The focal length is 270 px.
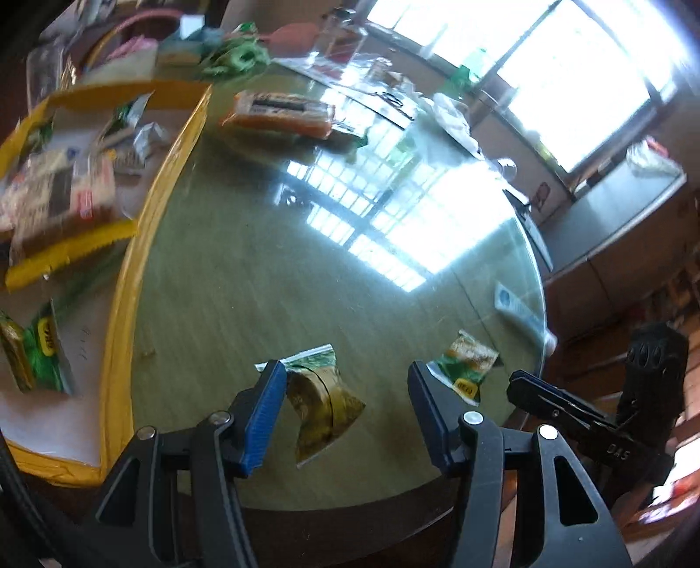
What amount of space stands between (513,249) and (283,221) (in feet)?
1.366

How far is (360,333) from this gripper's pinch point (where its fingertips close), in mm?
91

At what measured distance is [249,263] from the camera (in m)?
0.203

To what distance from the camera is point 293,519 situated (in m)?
0.127

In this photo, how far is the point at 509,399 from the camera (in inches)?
5.71

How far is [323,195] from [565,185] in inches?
69.69

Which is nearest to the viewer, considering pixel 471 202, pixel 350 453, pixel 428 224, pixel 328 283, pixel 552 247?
pixel 350 453

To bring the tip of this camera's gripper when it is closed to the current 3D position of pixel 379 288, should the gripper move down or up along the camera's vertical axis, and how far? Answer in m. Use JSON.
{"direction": "up", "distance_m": 0.041}

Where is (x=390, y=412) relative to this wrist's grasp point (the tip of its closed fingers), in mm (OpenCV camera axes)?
(35, 58, 68)

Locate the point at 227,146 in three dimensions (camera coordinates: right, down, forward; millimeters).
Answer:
(-129, -161, 239)

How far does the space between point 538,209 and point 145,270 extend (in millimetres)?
816

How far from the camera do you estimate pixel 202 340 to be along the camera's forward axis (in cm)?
16.2

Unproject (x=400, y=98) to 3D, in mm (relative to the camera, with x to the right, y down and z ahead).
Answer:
(138, -510, 552)

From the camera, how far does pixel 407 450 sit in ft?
0.621

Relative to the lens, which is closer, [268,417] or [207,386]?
[268,417]

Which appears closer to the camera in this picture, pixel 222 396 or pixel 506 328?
pixel 222 396

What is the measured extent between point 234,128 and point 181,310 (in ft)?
0.699

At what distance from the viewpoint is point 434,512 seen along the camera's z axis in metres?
0.169

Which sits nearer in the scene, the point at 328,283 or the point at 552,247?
the point at 328,283

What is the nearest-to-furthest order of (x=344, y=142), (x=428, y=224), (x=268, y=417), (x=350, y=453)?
(x=268, y=417), (x=350, y=453), (x=344, y=142), (x=428, y=224)

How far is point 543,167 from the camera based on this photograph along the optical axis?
1172 mm

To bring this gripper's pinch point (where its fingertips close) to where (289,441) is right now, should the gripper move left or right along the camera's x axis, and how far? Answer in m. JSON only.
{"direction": "left", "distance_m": 0.038}

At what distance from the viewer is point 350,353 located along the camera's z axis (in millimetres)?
209

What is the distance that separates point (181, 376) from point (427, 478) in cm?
20.6

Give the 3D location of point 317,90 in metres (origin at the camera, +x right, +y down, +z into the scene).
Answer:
(-0.051, -0.358, 0.370)

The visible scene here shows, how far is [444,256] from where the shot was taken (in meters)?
0.321

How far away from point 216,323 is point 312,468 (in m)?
0.120
